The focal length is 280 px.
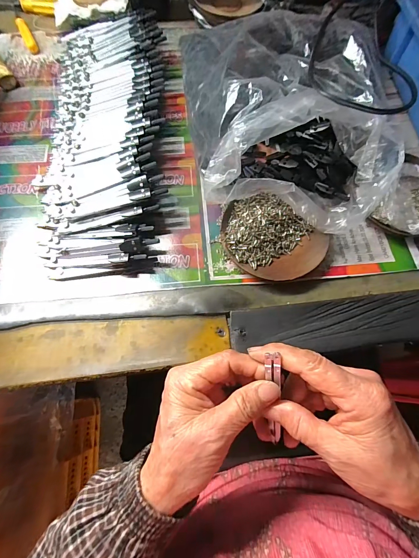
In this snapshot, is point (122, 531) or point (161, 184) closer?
point (122, 531)

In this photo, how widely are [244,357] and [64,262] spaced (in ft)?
0.711

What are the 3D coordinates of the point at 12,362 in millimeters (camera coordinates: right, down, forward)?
(-190, 80, 266)

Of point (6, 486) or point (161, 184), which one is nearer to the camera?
point (161, 184)

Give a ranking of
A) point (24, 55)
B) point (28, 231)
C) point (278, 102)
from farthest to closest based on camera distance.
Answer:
1. point (24, 55)
2. point (28, 231)
3. point (278, 102)

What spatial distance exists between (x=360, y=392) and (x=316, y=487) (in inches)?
7.07

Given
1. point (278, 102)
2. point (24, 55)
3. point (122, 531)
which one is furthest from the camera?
point (24, 55)

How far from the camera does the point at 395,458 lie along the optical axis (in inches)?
6.63

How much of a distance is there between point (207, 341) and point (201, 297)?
0.148ft

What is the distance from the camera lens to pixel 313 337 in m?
0.271

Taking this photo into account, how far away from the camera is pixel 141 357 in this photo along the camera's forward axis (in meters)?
0.267

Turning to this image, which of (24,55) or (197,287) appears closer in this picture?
(197,287)

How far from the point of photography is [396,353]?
906 millimetres

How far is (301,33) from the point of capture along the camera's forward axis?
14.17 inches

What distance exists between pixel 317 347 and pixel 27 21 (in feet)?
2.120

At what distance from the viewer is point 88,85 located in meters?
0.367

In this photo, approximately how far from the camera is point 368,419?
0.562 ft

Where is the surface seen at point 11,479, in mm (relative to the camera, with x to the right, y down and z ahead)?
(-339, 343, 473)

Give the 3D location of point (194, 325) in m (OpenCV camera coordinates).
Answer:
(-0.015, 0.047, 0.281)

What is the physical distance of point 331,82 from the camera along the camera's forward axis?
13.31 inches

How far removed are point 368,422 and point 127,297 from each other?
0.228m

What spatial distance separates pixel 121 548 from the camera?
18.0cm

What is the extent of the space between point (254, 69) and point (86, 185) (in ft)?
0.747
